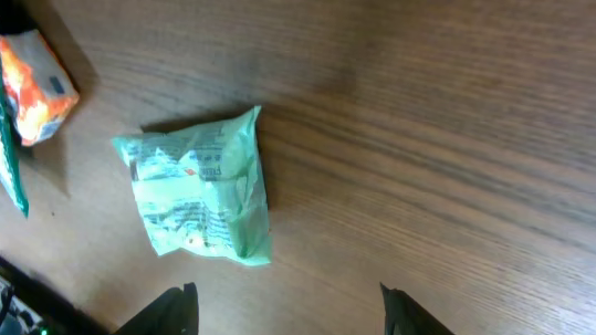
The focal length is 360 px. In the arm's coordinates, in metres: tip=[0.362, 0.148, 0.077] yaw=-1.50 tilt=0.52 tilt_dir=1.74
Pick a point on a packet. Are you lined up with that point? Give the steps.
Packet: pixel (195, 164)
Going straight down, the gripper lands at: (376, 180)
Gap right in the picture ≈ -0.072 m
Gap up in the picture ≈ 0.006 m
Picture right, in the arm's axes = (cos(yaw), sin(yaw)) = (cos(-1.50), sin(-1.50)) = (0.071, -0.997)
Picture up, in the arm's axes = (-sin(yaw), cos(yaw)) = (0.997, 0.071)
Move = gap right × picture right + gap up × picture up = -0.072 × (0.071, -0.997) + 0.006 × (0.997, 0.071) = (0.001, 0.072) m
New position = tip + move = (0.362, 0.148) + (0.001, 0.072) = (0.363, 0.220) m
Distance to move = √(0.001² + 0.072²) = 0.072 m
Lined up (within 0.02 m)? 0.072 ≥ 0.02, so no
